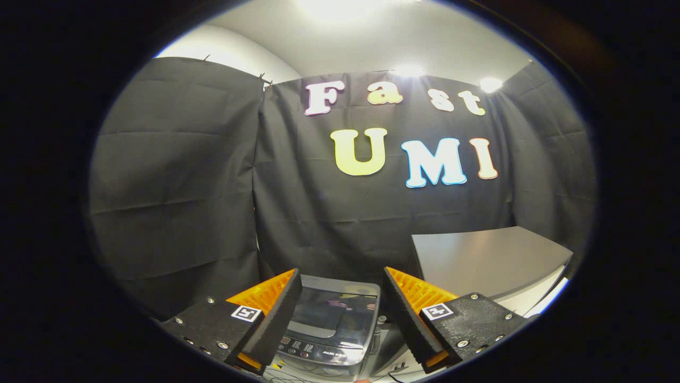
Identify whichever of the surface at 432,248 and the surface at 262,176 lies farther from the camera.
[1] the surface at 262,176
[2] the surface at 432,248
1

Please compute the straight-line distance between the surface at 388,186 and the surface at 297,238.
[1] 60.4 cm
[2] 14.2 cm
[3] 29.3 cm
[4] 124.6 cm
1

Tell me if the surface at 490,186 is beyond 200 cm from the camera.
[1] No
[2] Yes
1

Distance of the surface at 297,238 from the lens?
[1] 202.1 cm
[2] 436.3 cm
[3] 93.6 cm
3

